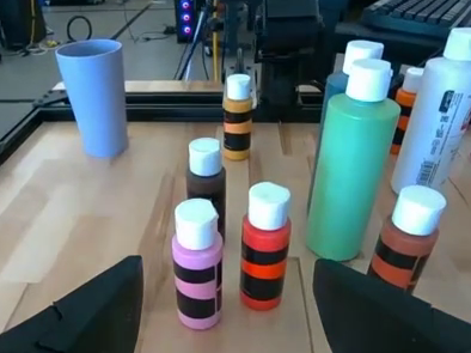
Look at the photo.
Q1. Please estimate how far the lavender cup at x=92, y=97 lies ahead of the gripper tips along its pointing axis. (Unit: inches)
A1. 14.7 in forward.

